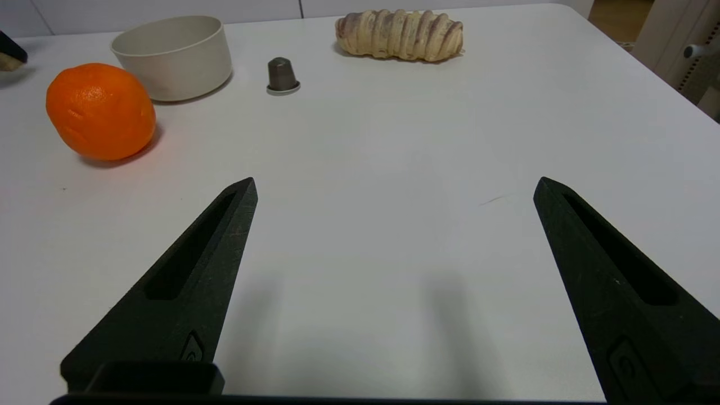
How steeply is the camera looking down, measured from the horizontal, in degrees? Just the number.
44
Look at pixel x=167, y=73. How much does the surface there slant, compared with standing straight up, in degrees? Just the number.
13
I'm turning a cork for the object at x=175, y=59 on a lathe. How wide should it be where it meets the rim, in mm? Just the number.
106
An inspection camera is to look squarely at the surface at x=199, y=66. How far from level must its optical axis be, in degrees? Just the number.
16
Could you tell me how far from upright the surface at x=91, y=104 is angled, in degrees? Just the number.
35
